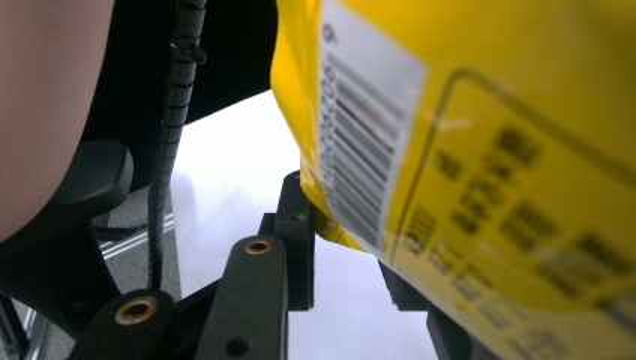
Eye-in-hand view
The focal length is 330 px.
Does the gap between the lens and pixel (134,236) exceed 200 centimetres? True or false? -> false
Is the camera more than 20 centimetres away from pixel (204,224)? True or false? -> true
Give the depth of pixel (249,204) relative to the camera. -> 28.5 centimetres
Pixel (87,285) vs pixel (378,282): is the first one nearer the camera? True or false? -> false
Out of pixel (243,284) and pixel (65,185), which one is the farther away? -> pixel (65,185)
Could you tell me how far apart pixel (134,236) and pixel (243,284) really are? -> 131.1 centimetres
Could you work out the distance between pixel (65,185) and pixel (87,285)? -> 12.7 centimetres
